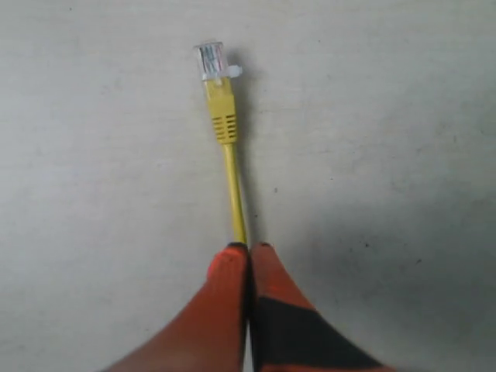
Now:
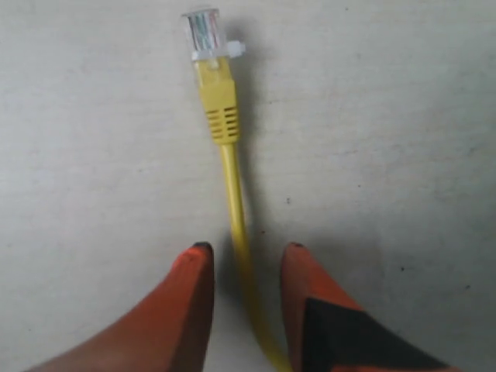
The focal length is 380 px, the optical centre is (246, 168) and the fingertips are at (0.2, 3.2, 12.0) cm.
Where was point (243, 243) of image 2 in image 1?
[240, 226]
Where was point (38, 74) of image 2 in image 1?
[79, 91]
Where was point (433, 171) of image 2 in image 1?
[388, 167]
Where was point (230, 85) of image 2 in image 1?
[230, 98]
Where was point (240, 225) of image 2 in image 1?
[238, 211]
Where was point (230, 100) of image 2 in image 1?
[231, 109]
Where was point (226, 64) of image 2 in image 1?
[228, 82]
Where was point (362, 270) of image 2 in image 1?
[334, 247]
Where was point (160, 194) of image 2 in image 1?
[174, 184]
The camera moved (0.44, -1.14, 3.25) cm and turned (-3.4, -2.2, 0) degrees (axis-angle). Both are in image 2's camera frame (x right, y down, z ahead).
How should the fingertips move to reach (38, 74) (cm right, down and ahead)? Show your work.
Match in image 1: (79, 91)
Lens distortion: small
Without the rotation = (79, 91) rotated by (3.4, 2.2, 0) degrees = (94, 69)
Disparity in x = 94 - 38 = 56 px
Pixels from centre = 94 - 246 = -152 px
Depth = (focal length * move right - pixels from centre * move ahead) / disparity = (380 * 0.44 - (-152) * 3.25) / 56 = (167.2 - (-494)) / 56 = 661.2 / 56 = 11.8 cm
Right of the camera = (x - centre x) * depth / focal length = (38 - 246) * 11.8 / 380 = -6.5 cm
Down from the camera = (y - centre y) * depth / focal length = (74 - 168) * 11.8 / 380 = -2.9 cm
From the fingertips = (right, down, depth) - fingertips = (-6.5, -2.9, 11.8) - (0.2, 3.2, 12.0) = (-6.7, -6.1, -0.2) cm
Between the fingers? no
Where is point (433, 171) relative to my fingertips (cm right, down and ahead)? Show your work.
Match in image 1: (388, 167)
Lens distortion: small
Without the rotation = (388, 167) rotated by (3.4, 2.2, 0) degrees = (405, 144)
Disparity in x = 405 - 433 = -28 px
Pixels from centre = 405 - 246 = 159 px
Depth = (focal length * move right - pixels from centre * move ahead) / disparity = (380 * 0.44 - 159 * 3.25) / (-28) = (167.2 - 516.75) / (-28) = -349.55 / (-28) = 12.5 cm
Right of the camera = (x - centre x) * depth / focal length = (433 - 246) * 12.5 / 380 = 6.2 cm
Down from the camera = (y - centre y) * depth / focal length = (171 - 168) * 12.5 / 380 = 0.1 cm
From the fingertips = (right, down, depth) - fingertips = (6.2, 0.1, 12.5) - (0.2, 3.2, 12.0) = (6.0, -3.1, 0.5) cm
Between the fingers? no
